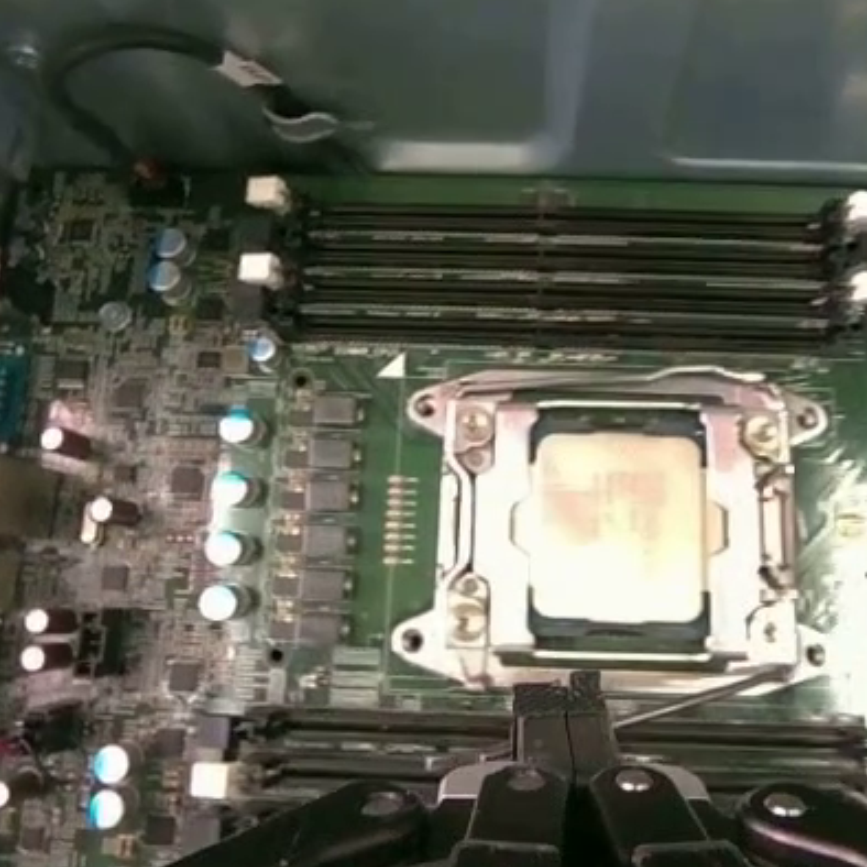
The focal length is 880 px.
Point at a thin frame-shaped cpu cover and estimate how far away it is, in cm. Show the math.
Position in the image: (480, 639)
Edges: (441, 523), (793, 532)
Apparent span = √((793 − 441)² + (532 − 523)²) = 352 px
True span ≈ 8.3 cm
Distance from the camera = focal length × true span / apparent span = 880 × 8.3 / 352 = 20.8 cm
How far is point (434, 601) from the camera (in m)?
0.205
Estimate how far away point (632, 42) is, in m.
0.177
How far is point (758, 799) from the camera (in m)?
0.109
